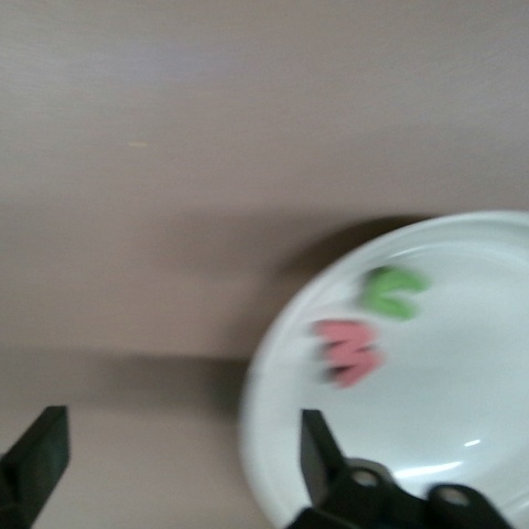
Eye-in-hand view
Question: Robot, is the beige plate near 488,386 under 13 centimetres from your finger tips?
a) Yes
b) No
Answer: b

